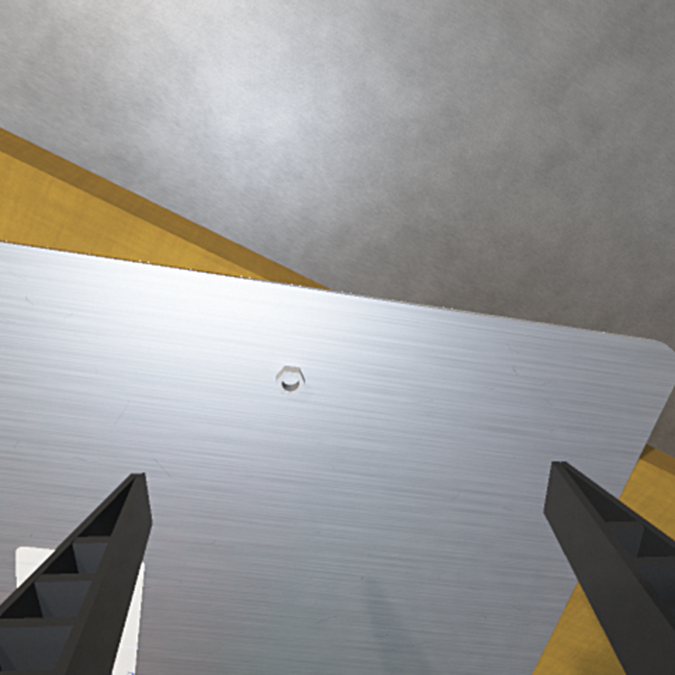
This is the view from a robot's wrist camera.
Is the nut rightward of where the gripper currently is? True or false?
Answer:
False.
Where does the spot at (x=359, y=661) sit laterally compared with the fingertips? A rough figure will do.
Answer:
Right 0.02 metres.
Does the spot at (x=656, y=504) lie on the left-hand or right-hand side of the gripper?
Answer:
Right.
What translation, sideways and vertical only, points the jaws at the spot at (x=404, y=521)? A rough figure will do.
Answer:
Right 0.04 metres, down 0.09 metres.
